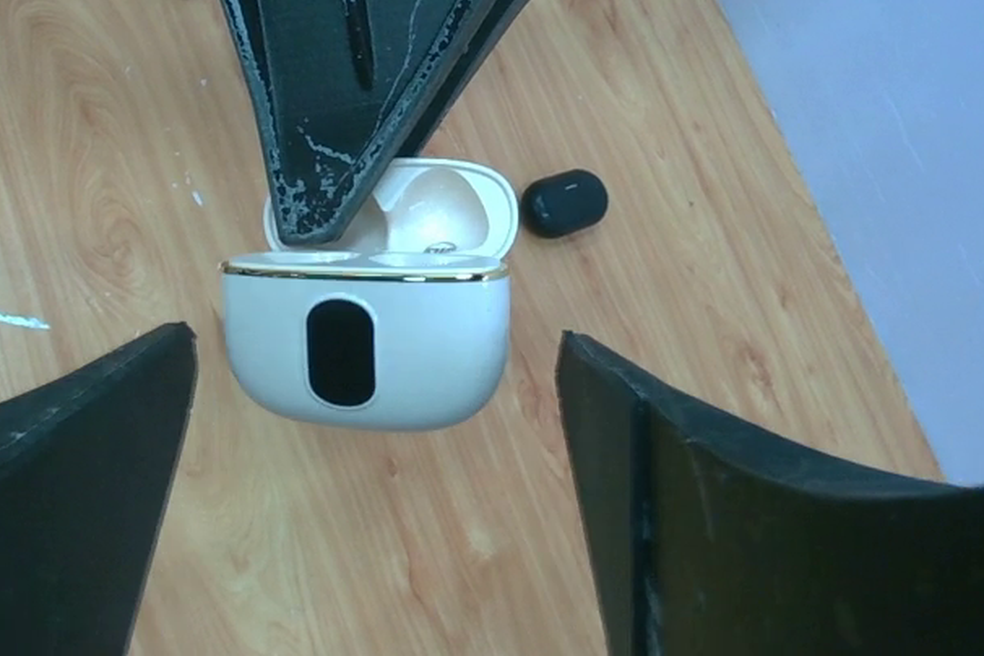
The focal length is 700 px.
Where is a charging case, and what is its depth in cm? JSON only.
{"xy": [366, 319], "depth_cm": 11.5}
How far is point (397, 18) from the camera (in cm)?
12.8
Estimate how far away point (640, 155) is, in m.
0.516
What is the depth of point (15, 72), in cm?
35.1
